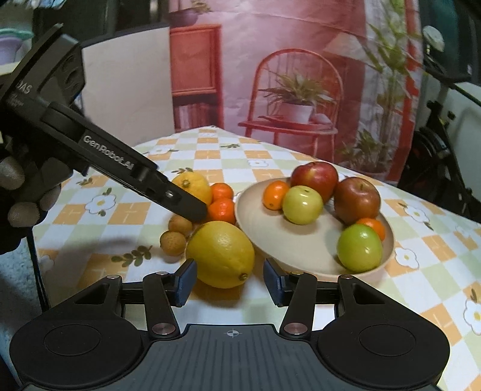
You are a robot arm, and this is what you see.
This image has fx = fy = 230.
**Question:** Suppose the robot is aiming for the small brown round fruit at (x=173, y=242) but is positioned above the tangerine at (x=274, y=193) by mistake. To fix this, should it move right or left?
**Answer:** left

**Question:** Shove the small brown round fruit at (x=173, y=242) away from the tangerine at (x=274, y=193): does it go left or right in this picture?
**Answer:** left

